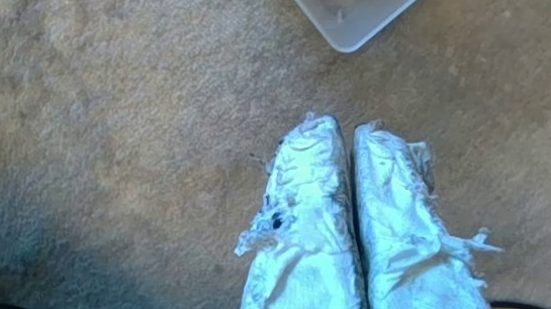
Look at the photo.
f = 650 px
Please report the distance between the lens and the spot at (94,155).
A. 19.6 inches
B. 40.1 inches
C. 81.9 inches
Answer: A
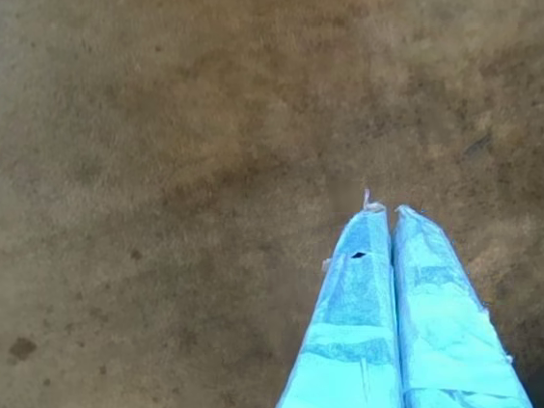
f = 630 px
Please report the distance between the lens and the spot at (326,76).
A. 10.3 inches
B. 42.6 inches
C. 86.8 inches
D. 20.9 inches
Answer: D
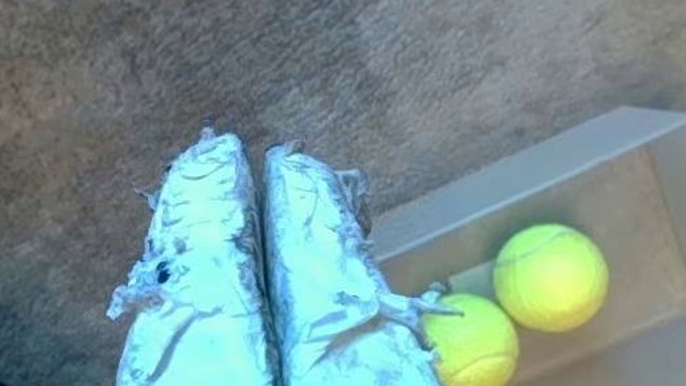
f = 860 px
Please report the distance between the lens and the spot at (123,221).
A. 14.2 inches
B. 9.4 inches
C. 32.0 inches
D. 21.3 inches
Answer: D
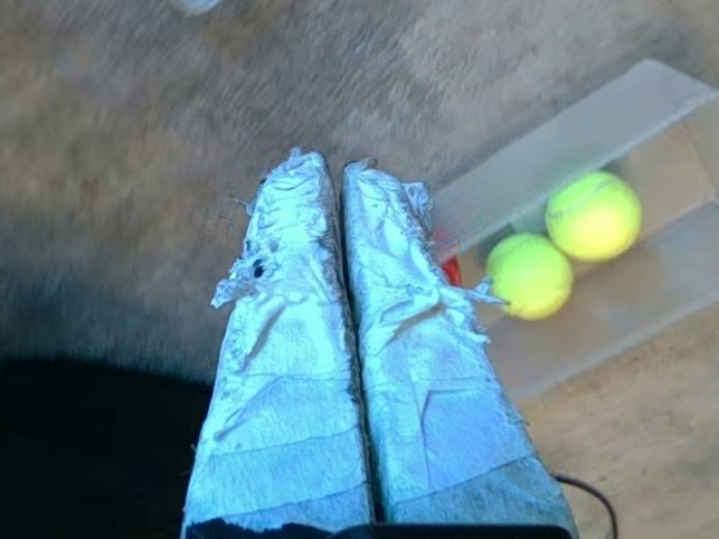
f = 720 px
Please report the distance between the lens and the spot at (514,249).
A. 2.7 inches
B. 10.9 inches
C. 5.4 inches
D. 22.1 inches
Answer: D
